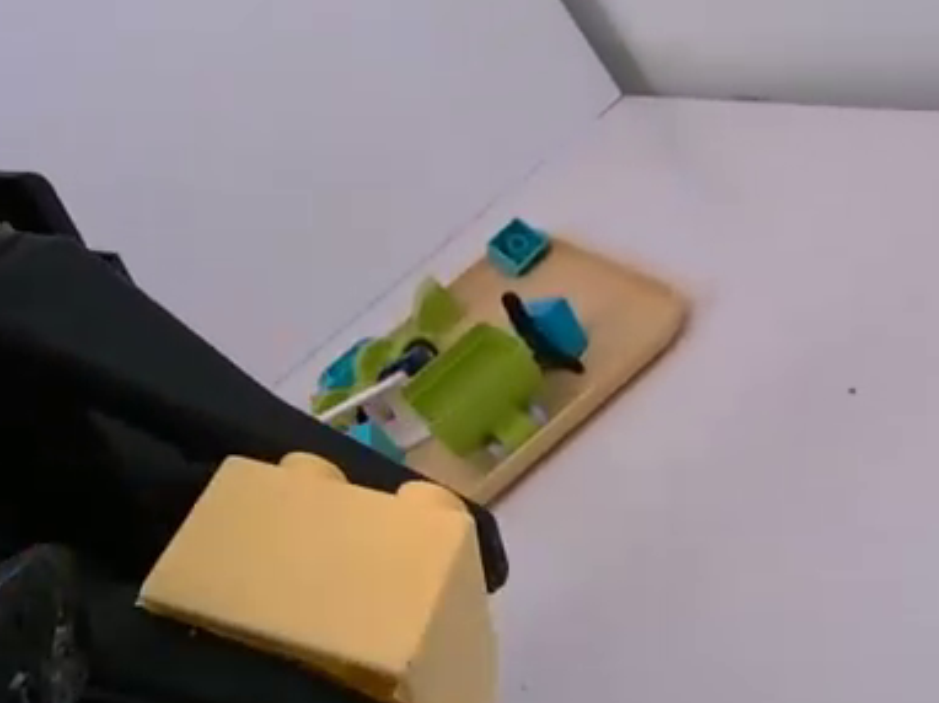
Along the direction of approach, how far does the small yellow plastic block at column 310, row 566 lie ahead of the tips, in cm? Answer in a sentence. Moving straight along its axis, the tool tip reaches the level of the small yellow plastic block at column 310, row 566 after 0.7 centimetres.
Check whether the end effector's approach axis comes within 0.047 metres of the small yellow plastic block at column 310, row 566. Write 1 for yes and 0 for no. 1
